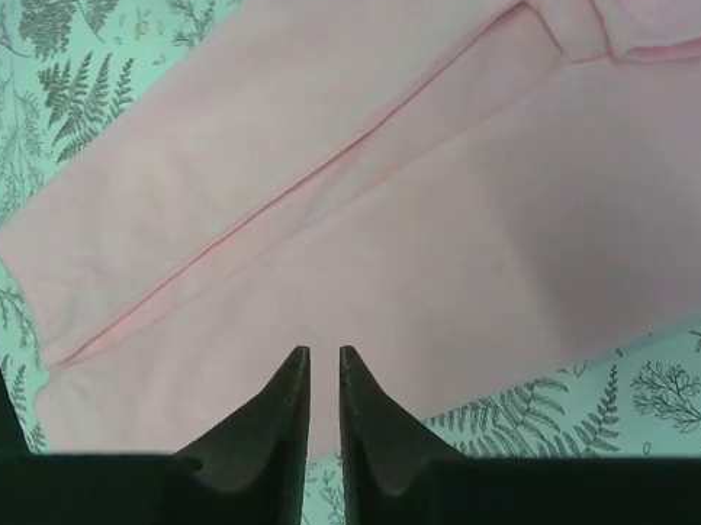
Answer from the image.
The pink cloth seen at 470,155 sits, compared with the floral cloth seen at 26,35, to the right in the photo.
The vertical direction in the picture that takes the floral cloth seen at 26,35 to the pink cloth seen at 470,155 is down.
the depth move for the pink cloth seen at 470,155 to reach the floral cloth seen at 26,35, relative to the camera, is farther
